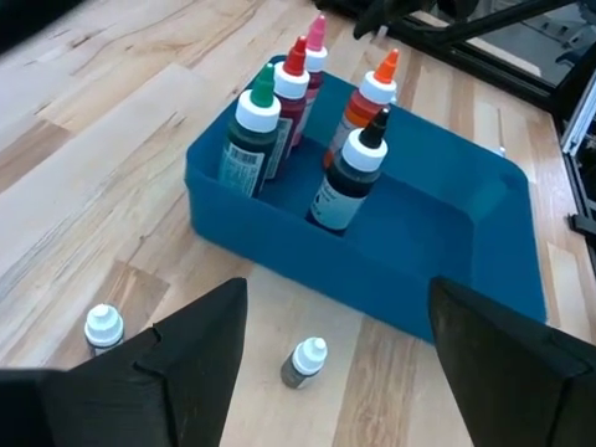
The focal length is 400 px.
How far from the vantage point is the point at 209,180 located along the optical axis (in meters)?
0.252

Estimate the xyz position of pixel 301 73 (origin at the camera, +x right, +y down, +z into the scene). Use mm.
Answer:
(2, -108, 292)

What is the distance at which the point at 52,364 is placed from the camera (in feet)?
0.723

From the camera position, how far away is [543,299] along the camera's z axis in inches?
10.56

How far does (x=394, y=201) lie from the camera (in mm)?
396

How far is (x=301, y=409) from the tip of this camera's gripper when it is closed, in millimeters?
165

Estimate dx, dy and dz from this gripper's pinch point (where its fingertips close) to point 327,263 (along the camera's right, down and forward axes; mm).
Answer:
(8, 7, 164)

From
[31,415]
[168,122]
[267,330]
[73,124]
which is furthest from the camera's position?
[168,122]

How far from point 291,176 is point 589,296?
322 millimetres

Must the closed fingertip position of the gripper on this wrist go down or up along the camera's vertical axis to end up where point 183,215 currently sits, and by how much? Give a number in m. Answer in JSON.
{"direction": "up", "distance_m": 0.026}

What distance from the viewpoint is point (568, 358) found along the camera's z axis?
61 millimetres

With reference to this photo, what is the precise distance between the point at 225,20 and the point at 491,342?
1.830 feet

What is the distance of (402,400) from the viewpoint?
0.877ft

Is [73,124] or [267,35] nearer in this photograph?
[73,124]

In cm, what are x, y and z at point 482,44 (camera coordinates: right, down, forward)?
(34.6, -33.7, 74.7)

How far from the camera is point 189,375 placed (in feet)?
0.222

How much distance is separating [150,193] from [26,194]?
8.2 cm

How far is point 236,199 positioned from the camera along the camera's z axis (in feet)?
0.838

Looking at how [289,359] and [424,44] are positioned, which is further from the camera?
[424,44]

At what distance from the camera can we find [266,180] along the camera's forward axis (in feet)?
1.182

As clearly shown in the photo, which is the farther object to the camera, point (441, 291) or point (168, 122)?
point (168, 122)

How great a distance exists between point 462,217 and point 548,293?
0.351 ft

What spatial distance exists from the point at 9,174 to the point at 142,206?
93 mm

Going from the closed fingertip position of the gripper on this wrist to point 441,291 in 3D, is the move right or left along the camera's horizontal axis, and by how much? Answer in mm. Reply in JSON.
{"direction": "right", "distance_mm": 23}

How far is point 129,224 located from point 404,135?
0.850 feet

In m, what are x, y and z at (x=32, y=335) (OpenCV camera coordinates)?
(-0.149, 0.063, 0.226)

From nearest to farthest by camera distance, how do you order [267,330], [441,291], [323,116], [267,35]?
[441,291], [267,330], [323,116], [267,35]
